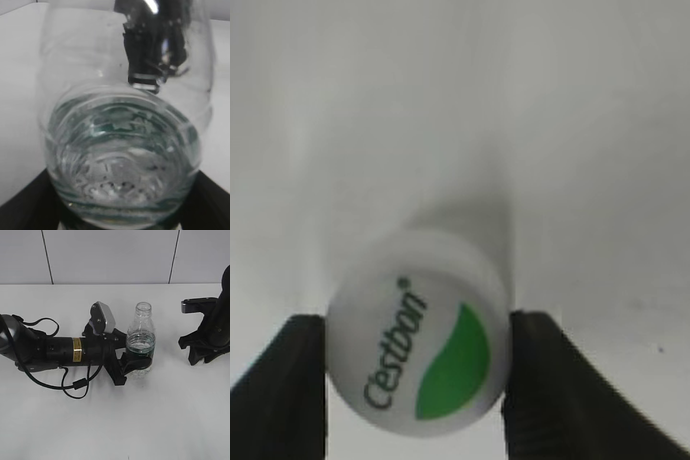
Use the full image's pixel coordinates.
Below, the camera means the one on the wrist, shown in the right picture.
Compared to 7 centimetres, is the cap @ column 417, row 349 wider? (Y/N) Answer: N
Can you tell how far the cap @ column 417, row 349 is from the camera? Answer: Around 11.3 centimetres
